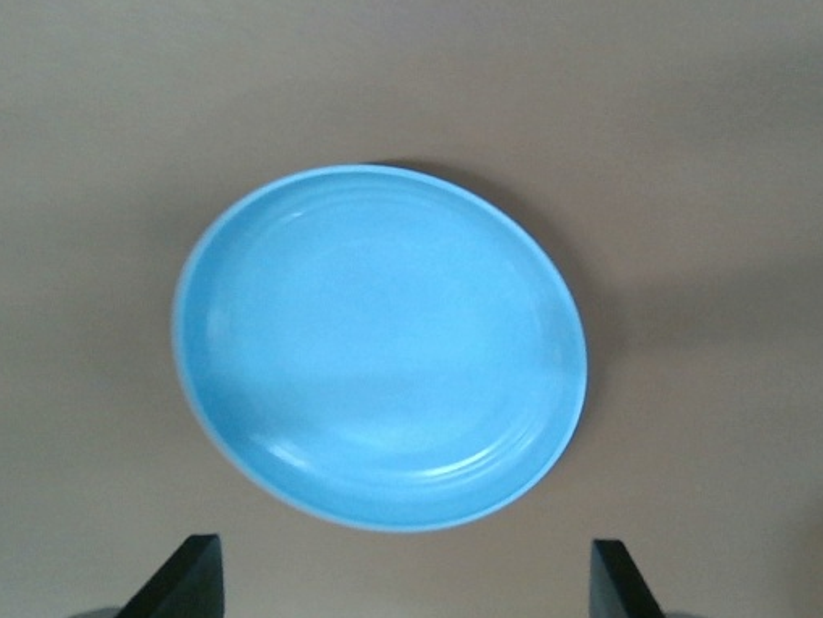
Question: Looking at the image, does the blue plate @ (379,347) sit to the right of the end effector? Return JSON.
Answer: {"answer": false}

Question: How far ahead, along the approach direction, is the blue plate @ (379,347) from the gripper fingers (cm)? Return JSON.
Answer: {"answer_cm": 15.9}

